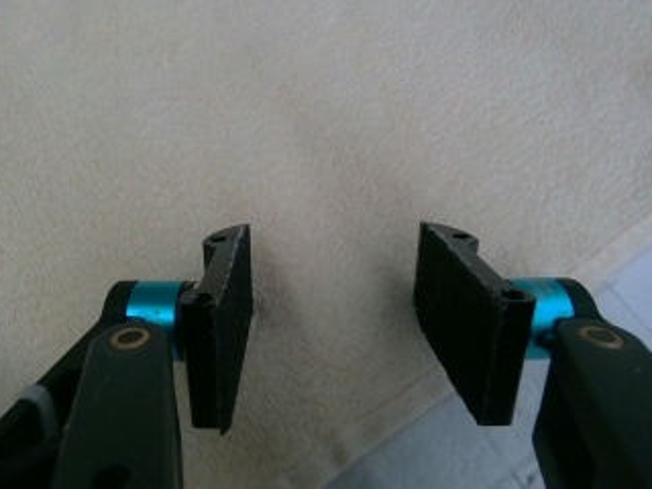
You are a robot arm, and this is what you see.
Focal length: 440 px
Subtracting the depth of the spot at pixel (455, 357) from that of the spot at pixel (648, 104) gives 69 millimeters.
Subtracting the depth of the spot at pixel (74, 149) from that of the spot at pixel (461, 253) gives -63 millimeters.
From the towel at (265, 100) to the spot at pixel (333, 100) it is 24 millimeters.
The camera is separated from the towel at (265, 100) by 158 millimeters.
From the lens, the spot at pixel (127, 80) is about 160 millimeters away.
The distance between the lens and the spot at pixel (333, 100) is 157 millimeters.
